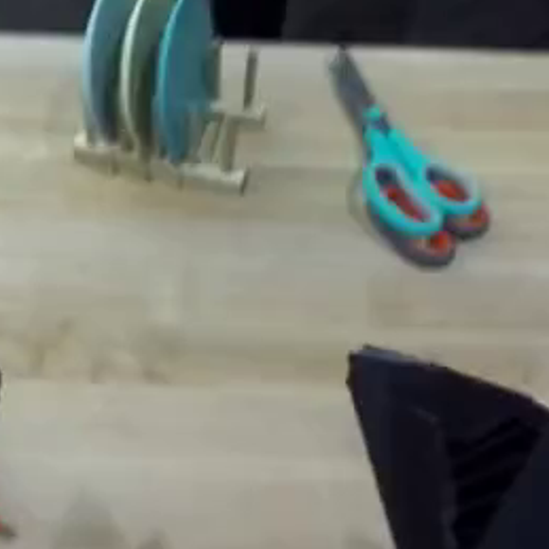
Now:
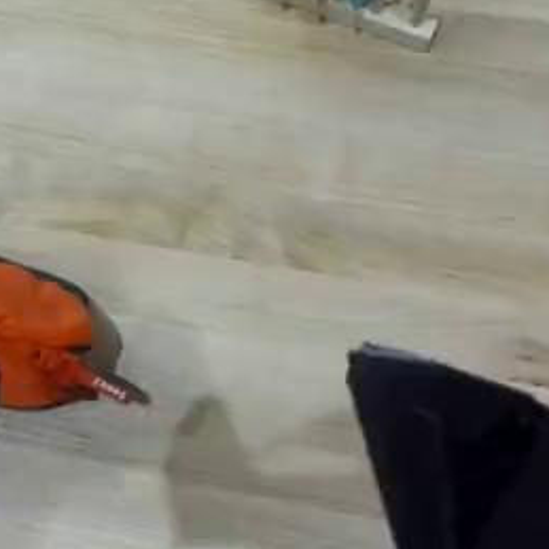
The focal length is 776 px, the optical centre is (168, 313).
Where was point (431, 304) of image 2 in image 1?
[283, 400]
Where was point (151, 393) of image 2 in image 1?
[17, 523]
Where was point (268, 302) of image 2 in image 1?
[129, 417]
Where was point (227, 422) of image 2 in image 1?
[97, 538]
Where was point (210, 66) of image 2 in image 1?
[52, 221]
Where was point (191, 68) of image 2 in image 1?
[34, 224]
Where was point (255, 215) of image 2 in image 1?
[107, 340]
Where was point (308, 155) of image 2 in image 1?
[150, 285]
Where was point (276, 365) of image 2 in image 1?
[145, 477]
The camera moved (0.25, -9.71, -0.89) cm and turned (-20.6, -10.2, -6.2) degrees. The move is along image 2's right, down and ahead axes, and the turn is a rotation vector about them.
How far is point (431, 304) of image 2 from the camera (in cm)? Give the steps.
Match in image 1: (283, 400)
Lens distortion: small
Without the rotation = (283, 400) rotated by (20.6, 10.2, 6.2) degrees = (440, 135)
Disparity in y = 135 - 304 = -169 px
Pixels from centre = 135 - 313 = -178 px
Depth = (focal length * move down - pixels from centre * move ahead) / disparity = (776 * (-9.71) - (-178) * (-0.89)) / (-169) = (-7534.96 - 158.42) / (-169) = -7693.38 / (-169) = 45.5 cm
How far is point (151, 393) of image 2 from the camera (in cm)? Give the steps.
Match in image 1: (17, 523)
Lens distortion: small
Without the rotation = (17, 523) rotated by (20.6, 10.2, 6.2) degrees = (155, 228)
Disparity in y = 228 - 393 = -165 px
Pixels from centre = 228 - 313 = -85 px
Depth = (focal length * move down - pixels from centre * move ahead) / disparity = (776 * (-9.71) - (-85) * (-0.89)) / (-165) = (-7534.96 - 75.65) / (-165) = -7610.61 / (-165) = 46.1 cm
